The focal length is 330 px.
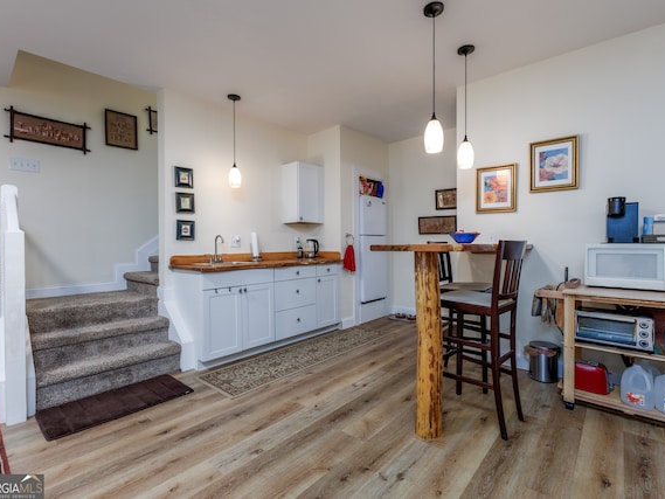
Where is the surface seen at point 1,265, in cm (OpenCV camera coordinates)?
(-224, 11, 231)

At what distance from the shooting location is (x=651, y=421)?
1.96m

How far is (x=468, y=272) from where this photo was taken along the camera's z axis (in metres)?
3.29

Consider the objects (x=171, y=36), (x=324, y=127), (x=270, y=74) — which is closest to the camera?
(x=171, y=36)

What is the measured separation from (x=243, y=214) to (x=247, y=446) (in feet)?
8.45

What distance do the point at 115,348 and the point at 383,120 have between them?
371 cm

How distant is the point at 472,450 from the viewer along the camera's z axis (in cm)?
175

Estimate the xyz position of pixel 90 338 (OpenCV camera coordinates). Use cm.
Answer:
(-194, 71, 271)

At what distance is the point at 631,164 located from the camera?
2.34 meters

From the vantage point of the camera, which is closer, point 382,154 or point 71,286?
point 71,286

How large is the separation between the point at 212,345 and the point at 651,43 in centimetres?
415

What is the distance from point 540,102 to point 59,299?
4756 mm

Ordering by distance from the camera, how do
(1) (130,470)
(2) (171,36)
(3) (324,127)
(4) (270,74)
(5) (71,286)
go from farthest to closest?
(3) (324,127) > (5) (71,286) > (4) (270,74) > (2) (171,36) > (1) (130,470)

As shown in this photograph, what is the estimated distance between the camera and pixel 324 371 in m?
2.88

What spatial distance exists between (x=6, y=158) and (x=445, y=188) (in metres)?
4.73

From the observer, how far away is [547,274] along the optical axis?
2.71 meters

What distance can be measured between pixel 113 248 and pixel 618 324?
4721 millimetres

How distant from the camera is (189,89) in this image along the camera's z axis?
3225 mm

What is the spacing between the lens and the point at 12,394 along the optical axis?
2148mm

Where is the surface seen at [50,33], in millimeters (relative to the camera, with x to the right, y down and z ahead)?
(-1958, -1508, 2359)

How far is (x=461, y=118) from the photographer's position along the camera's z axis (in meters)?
3.18

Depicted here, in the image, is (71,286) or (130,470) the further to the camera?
(71,286)

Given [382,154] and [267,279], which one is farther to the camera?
[382,154]
